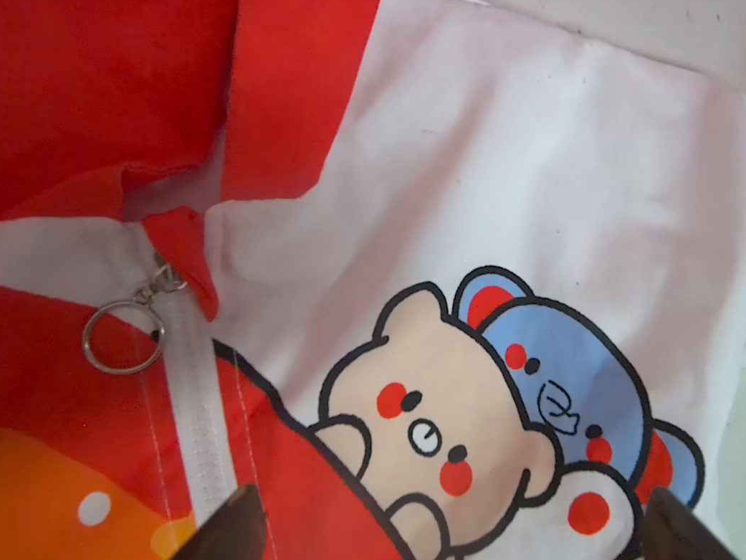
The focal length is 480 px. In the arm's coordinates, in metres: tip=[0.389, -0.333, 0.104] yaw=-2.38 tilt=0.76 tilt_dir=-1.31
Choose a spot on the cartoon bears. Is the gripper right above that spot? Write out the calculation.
Cartoon bears: at (424, 415)
Where the gripper would land: (347, 438)
Error right in the picture ≈ 0.027 m
Error up in the picture ≈ 0.006 m
Picture right, in the arm's axes = (cos(yaw), sin(yaw)) = (cos(-2.38), sin(-2.38)) = (-0.724, -0.690)
Picture up, in the arm's axes = (-sin(yaw), cos(yaw)) = (0.690, -0.724)
Move = error right * picture right + error up * picture up = 0.027 * (-0.724, -0.690) + 0.006 * (0.690, -0.724) = (-0.015, -0.023) m
Target = tip + move = (0.389, -0.333) + (-0.015, -0.023) = (0.374, -0.356) m
Distance to move = sqrt((-0.015)^2 + (-0.023)^2) = 0.027 m
Lined up (within 0.02 m)? 0.027 >= 0.02, so no
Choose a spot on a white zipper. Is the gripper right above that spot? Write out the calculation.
White zipper: at (194, 415)
Where the gripper would land: (347, 438)
Error right in the picture ≈ -0.048 m
Error up in the picture ≈ 0.010 m
Picture right, in the arm's axes = (cos(yaw), sin(yaw)) = (cos(-2.38), sin(-2.38)) = (-0.724, -0.690)
Picture up, in the arm's axes = (-sin(yaw), cos(yaw)) = (0.690, -0.724)
Move = error right * picture right + error up * picture up = -0.048 * (-0.724, -0.690) + 0.010 * (0.690, -0.724) = (0.042, 0.026) m
Target = tip + move = (0.389, -0.333) + (0.042, 0.026) = (0.431, -0.307) m
Distance to move = sqrt(0.042^2 + 0.026^2) = 0.049 m
Lined up (within 0.02 m)? 0.049 >= 0.02, so no
